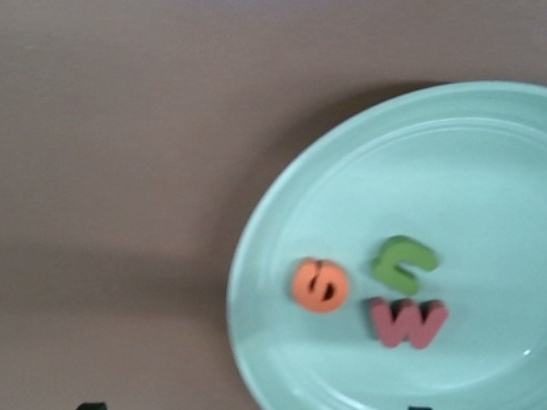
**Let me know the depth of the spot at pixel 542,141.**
205 mm

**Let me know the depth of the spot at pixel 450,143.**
210 mm

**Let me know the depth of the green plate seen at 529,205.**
219 mm

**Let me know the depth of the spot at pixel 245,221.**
232 mm

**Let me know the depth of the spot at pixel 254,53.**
207 mm

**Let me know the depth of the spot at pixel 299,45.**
205 mm

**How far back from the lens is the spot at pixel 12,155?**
227 mm

